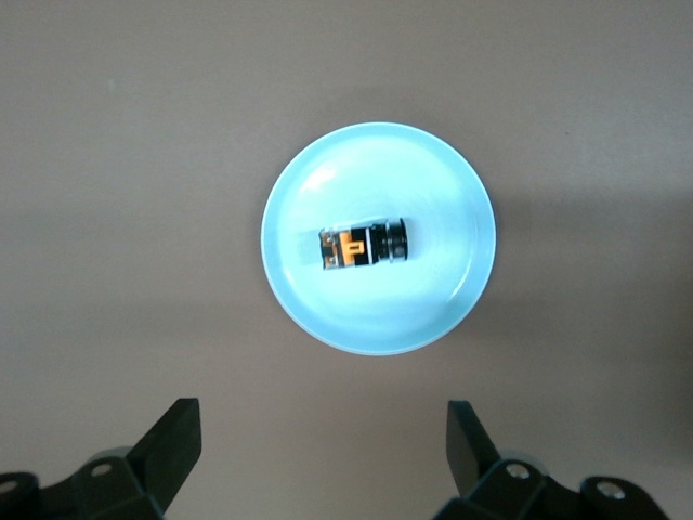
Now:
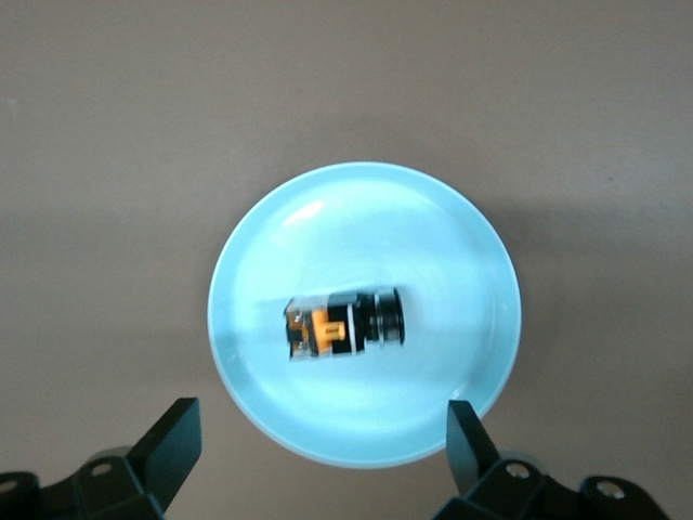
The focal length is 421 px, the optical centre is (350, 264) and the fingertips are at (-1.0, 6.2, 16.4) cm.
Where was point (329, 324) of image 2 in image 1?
[352, 243]
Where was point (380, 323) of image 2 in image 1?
[390, 243]
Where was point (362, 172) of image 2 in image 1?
[377, 130]
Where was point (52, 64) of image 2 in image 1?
[140, 51]
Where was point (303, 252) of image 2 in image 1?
[332, 193]
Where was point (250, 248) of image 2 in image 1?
[292, 190]
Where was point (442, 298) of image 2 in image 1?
[437, 228]
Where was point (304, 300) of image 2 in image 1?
[333, 228]
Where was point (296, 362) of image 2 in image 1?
[328, 270]
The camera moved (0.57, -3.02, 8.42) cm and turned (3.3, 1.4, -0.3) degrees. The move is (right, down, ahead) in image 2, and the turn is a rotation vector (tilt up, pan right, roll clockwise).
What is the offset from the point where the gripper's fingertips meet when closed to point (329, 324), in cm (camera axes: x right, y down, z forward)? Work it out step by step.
Match in image 1: (352, 243)
Lens distortion: small
Corrected for the turn = (352, 243) rotated by (-3.3, -1.4, 0.3) degrees = (342, 267)
Parallax in y = 267 − 324 = -57 px
Pixels from centre = 267 − 264 = 3 px
Depth = (focal length × move down − pixels from centre × move ahead) ÷ parallax = (421 × (-3.02) − 3 × 8.42) ÷ (-57) = (-1271.42 − 25.26) ÷ (-57) = -1296.68 ÷ (-57) = 22.7 cm
Right of the camera = (x − centre x) × depth ÷ focal length = (329 − 350) × 22.7 ÷ 421 = -1.1 cm
Down from the camera = (y − centre y) × depth ÷ focal length = (324 − 264) × 22.7 ÷ 421 = 3.2 cm
From the fingertips = (right, down, depth) − fingertips = (-1.1, 3.2, 22.7) − (-1.0, 6.2, 16.4) = (-0.1, -3.0, 6.3) cm
Between the fingers? no
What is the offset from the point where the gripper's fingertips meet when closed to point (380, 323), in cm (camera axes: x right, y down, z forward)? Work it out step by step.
Match in image 1: (390, 243)
Lens distortion: small
Corrected for the turn = (390, 243) rotated by (-3.3, -1.4, 0.3) degrees = (380, 267)
Parallax in y = 267 − 323 = -56 px
Pixels from centre = 267 − 264 = 3 px
Depth = (focal length × move down − pixels from centre × move ahead) ÷ parallax = (421 × (-3.02) − 3 × 8.42) ÷ (-56) = (-1271.42 − 25.26) ÷ (-56) = -1296.68 ÷ (-56) = 23.2 cm
Right of the camera = (x − centre x) × depth ÷ focal length = (380 − 350) × 23.2 ÷ 421 = 1.7 cm
Down from the camera = (y − centre y) × depth ÷ focal length = (323 − 264) × 23.2 ÷ 421 = 3.3 cm
From the fingertips = (right, down, depth) − fingertips = (1.7, 3.3, 23.2) − (-1.0, 6.2, 16.4) = (2.7, -2.9, 6.8) cm
Between the fingers? no
